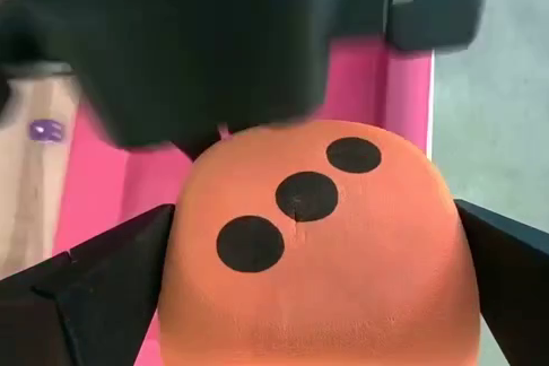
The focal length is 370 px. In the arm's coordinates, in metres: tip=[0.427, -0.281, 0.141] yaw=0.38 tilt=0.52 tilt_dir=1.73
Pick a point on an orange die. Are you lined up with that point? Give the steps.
Orange die: pixel (314, 241)
Going straight down, the gripper lands at: (321, 224)
Error right in the image ≈ -0.006 m
Error up in the image ≈ -0.004 m
Image right, in the arm's axes = (cos(yaw), sin(yaw)) = (cos(0.38), sin(0.38)) = (0.929, 0.371)
Image up, in the arm's axes = (-sin(yaw), cos(yaw)) = (-0.371, 0.929)
Move = error right · image right + error up · image up = -0.006 · (0.929, 0.371) + (-0.004) · (-0.371, 0.929) = (-0.004, -0.006) m
Target = tip + move = (0.427, -0.281) + (-0.004, -0.006) = (0.423, -0.287) m
Distance to move = √((-0.004)² + (-0.006)²) = 0.007 m
Lined up (within 0.02 m)? 0.007 < 0.02, so yes
